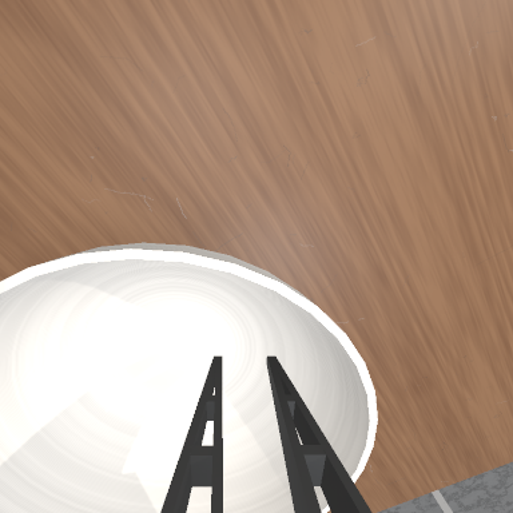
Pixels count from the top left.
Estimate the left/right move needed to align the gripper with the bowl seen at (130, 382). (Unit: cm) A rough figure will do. 7 cm to the left
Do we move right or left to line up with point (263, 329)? Right
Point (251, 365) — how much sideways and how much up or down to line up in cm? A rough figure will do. 1 cm to the right; 3 cm down
